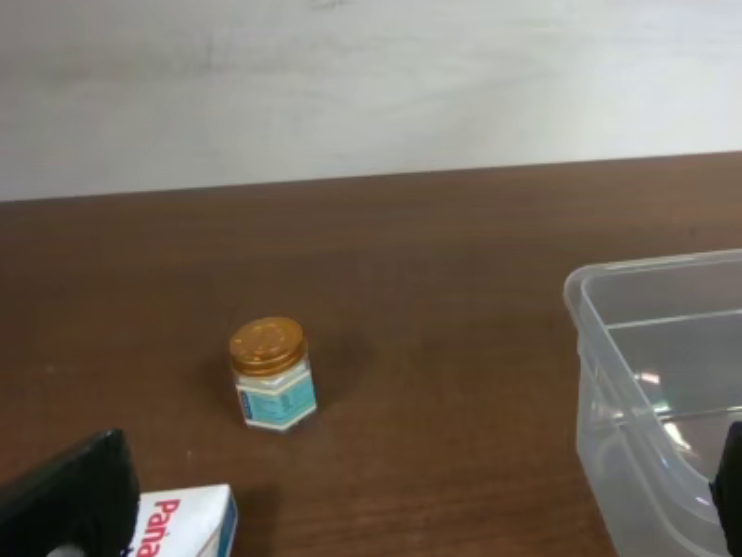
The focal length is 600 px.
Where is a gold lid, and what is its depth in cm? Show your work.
Position in the image: (268, 346)
Edge pixels: (230, 347), (305, 347)
Span in the image = 305 - 230 = 75 px
Actual span ~ 3.8 cm
Distance from the camera = focal length * actual span / span in the image = 600 * 3.8 / 75 = 30.4 cm
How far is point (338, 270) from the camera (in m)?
0.469
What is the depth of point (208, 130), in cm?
59.1
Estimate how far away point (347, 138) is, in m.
0.607
